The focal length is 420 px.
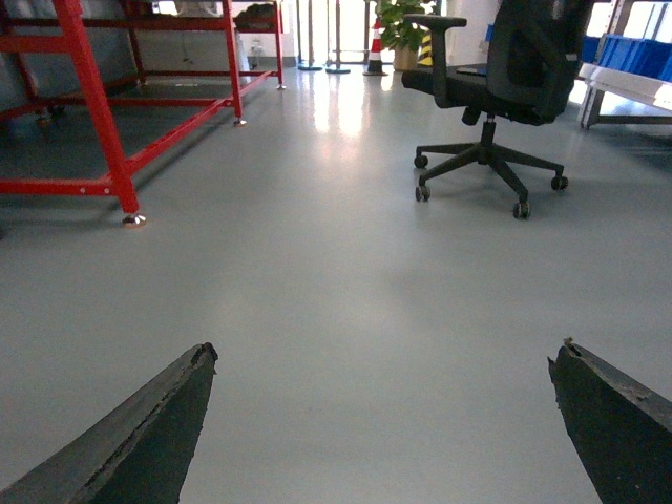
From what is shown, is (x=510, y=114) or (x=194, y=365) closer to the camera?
(x=194, y=365)

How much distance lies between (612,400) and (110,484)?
8.8 cm

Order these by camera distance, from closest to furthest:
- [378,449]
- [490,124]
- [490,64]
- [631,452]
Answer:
[631,452], [378,449], [490,64], [490,124]

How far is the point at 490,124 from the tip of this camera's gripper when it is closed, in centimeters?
184.0

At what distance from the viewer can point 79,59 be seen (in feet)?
3.90

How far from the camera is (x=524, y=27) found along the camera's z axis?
1316 millimetres

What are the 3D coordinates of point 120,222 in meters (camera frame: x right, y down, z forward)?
(-0.795, -0.139, 1.507)

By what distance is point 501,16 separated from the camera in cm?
133.1

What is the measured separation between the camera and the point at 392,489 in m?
0.69

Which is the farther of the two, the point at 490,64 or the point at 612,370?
the point at 490,64

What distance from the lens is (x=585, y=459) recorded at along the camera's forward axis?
0.287ft

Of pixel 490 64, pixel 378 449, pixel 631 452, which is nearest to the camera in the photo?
pixel 631 452

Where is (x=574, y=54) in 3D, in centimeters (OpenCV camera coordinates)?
(80.0, -71.2, 143.6)

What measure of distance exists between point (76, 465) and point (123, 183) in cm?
153.6

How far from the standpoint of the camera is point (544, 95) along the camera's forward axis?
1437mm

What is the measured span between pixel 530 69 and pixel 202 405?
1644mm

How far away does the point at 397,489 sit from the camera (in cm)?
68.5

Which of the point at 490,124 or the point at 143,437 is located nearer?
the point at 143,437

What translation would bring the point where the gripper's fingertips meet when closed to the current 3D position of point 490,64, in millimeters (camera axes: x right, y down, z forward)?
(488, -680, 1298)

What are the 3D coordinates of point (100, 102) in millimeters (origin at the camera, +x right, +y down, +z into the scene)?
(-728, -478, 1263)

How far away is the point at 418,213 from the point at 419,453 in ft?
3.29

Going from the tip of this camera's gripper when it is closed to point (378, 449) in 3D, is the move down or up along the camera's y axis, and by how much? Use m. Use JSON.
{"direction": "down", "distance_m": 0.313}

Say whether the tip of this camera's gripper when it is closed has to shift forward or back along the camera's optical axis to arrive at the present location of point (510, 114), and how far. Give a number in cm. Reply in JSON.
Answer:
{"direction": "forward", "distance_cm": 145.0}

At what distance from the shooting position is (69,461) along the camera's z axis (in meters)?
0.07

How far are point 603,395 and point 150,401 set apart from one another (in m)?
0.09

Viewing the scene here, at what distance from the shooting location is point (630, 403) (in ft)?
0.24
